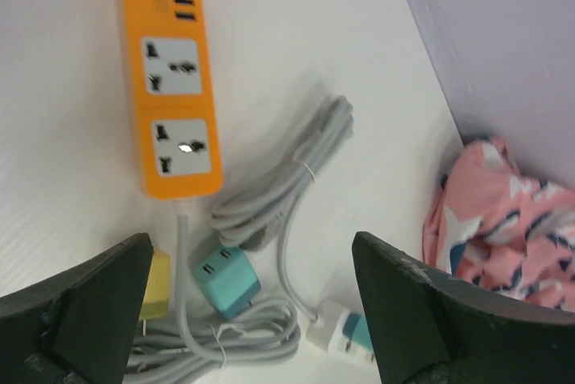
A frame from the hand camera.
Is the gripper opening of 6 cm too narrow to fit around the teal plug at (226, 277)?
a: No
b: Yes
a: No
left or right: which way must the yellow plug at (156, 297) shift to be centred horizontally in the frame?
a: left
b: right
b: right
